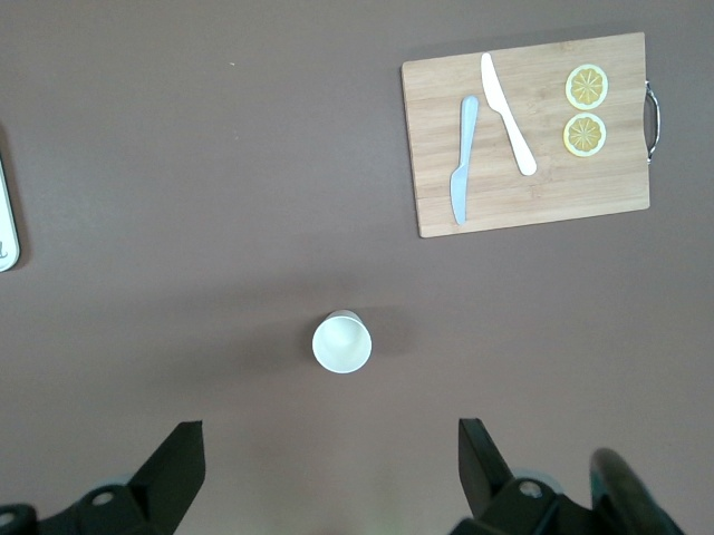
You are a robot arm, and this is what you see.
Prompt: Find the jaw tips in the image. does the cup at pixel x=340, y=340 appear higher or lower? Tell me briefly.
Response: In the image, the cup at pixel x=340, y=340 appears higher than the jaw tips.

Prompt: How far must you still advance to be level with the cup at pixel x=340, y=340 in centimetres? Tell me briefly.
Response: Something like 40.6 cm.

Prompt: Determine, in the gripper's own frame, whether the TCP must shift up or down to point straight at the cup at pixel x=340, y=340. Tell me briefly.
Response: You'd move down.

